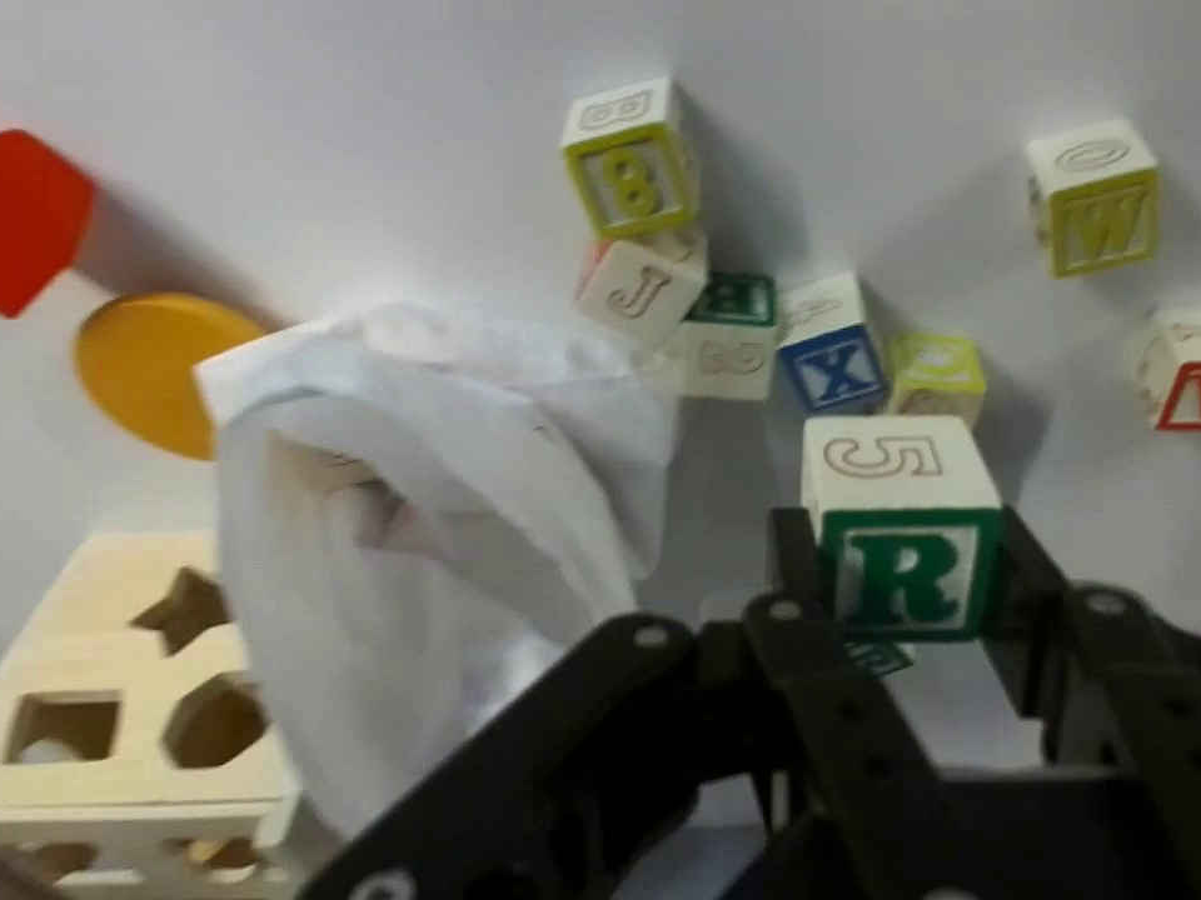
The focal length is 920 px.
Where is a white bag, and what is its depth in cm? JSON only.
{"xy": [523, 450], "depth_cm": 24.3}
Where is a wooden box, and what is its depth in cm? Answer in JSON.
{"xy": [136, 750], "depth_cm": 32.0}
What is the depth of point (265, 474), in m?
0.230
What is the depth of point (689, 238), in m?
0.282
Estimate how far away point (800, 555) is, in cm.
14.6
